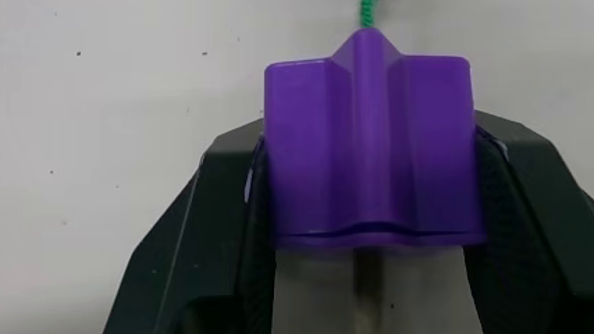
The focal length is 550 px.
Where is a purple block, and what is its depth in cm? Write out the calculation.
Pixel: (369, 123)
Edges: (361, 31), (380, 246)
Size in pixels = sqrt((380 - 361)**2 + (246 - 31)**2) = 216 px
Real size ~ 3.0 cm
Depth = focal length * real size / size in pixels = 550 * 3.0 / 216 = 7.6 cm
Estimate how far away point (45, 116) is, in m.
0.099
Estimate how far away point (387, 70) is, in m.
0.080
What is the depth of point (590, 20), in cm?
11.2
